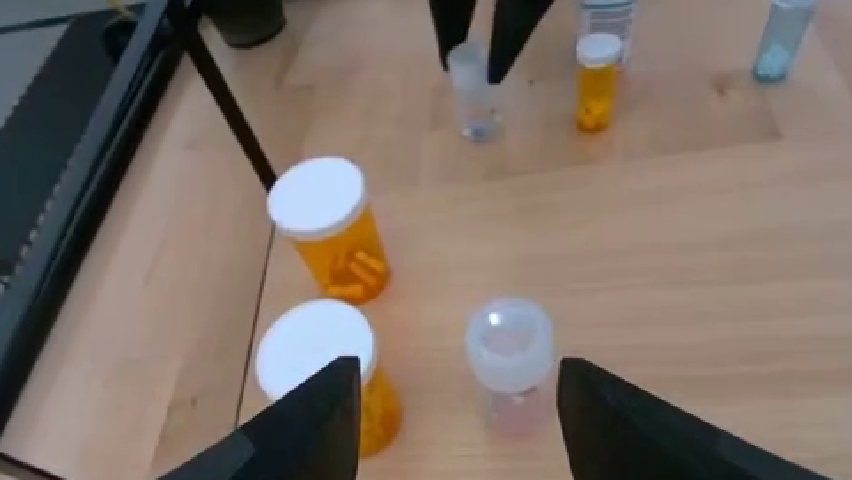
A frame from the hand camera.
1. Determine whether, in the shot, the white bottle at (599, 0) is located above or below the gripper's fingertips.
Above.
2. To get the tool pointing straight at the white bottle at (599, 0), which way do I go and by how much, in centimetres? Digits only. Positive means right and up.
(11.9, 10.6)
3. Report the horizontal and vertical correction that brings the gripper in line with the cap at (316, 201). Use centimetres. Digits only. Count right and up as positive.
(-5.0, 0.5)
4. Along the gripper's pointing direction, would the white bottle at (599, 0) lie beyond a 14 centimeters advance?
Yes.
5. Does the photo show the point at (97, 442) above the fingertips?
No.
